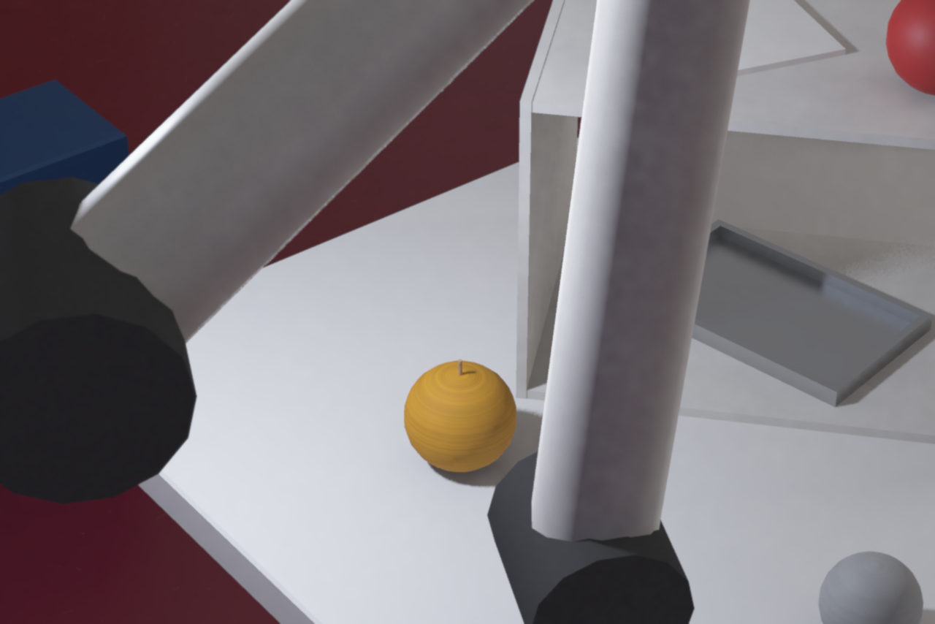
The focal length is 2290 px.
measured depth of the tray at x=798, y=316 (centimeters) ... 145
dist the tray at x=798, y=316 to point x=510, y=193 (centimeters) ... 24
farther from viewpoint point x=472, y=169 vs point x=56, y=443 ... point x=472, y=169
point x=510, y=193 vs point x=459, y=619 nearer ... point x=459, y=619
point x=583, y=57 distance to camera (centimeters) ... 131
